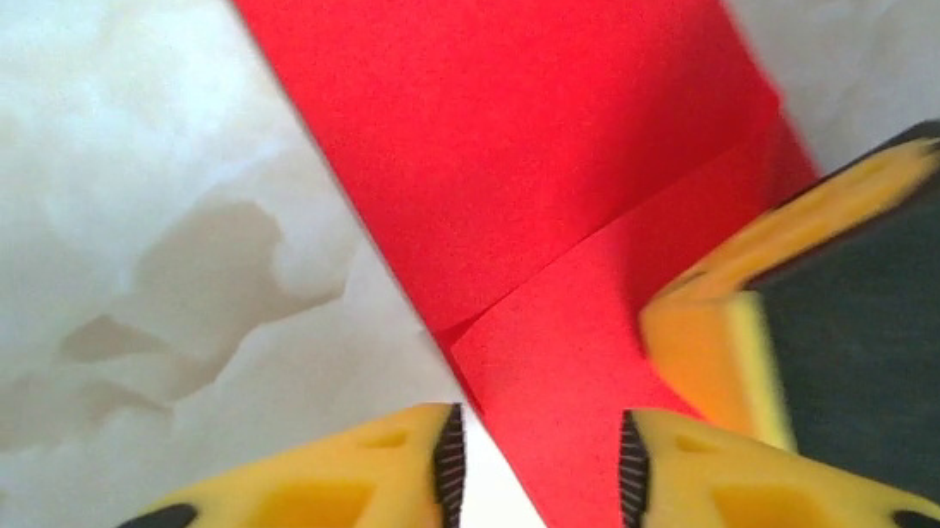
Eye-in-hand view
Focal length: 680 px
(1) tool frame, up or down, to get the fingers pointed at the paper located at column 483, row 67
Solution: up
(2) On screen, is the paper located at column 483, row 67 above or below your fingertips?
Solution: above
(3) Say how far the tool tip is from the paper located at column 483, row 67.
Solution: 8 cm
